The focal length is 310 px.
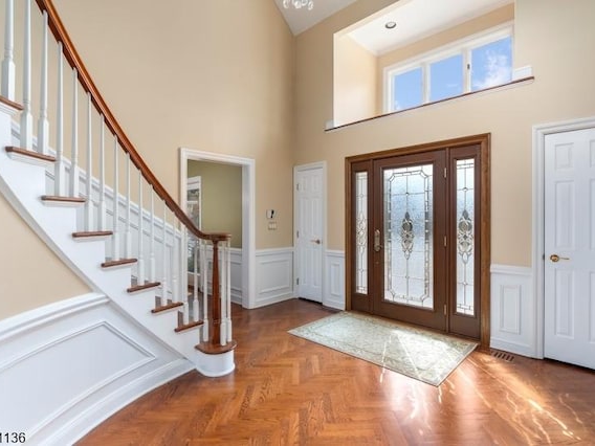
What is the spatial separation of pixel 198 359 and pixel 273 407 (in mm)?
823

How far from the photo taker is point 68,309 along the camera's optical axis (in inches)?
67.2

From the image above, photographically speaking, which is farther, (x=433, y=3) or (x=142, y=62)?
(x=433, y=3)

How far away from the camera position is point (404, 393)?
2268 mm

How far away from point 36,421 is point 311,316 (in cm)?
290

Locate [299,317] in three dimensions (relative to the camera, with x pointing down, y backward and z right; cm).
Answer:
(124, -402, 3)

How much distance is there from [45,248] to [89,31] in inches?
97.6

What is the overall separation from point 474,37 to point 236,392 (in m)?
5.14

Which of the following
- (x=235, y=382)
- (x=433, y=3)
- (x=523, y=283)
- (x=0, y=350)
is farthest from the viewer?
(x=433, y=3)

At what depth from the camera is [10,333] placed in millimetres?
1405

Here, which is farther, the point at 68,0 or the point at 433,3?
the point at 433,3

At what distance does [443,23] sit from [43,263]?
535 centimetres

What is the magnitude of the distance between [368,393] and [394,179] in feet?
8.20

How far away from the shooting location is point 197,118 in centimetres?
382

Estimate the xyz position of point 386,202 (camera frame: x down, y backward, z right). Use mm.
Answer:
(-262, -3922, 1147)

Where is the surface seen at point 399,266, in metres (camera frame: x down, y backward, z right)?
(0.55, -3.82, 1.29)

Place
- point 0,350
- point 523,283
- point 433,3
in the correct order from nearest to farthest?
point 0,350 < point 523,283 < point 433,3

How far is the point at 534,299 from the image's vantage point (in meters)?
2.80

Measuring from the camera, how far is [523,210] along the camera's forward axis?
9.39ft

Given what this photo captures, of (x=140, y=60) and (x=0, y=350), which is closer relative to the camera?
(x=0, y=350)

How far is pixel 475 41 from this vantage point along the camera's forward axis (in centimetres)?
417

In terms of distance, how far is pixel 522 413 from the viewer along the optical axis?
6.61ft

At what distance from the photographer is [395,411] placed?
6.75ft
